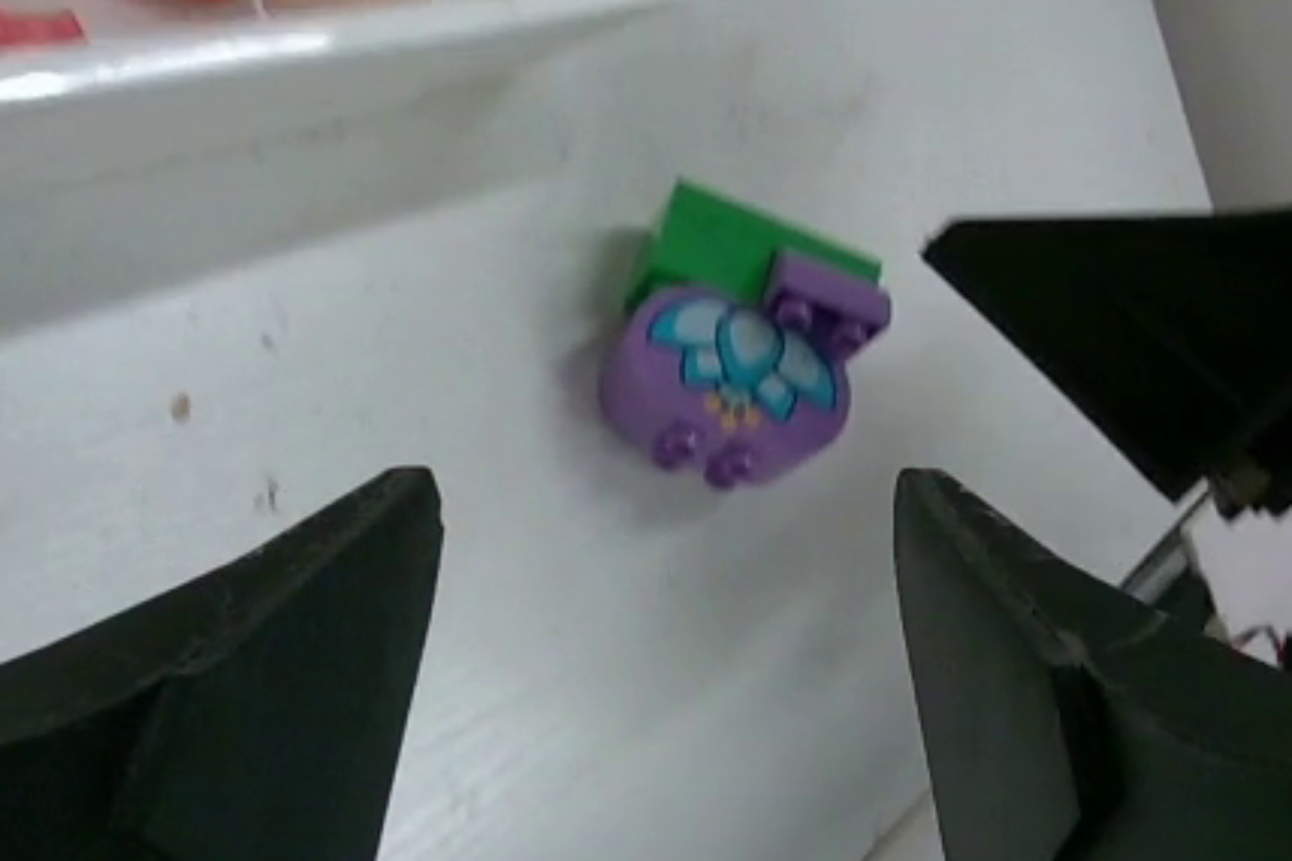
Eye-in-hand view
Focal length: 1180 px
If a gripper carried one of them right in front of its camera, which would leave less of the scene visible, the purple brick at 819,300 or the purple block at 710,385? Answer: the purple block
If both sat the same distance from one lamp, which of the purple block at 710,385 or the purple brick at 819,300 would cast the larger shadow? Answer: the purple block
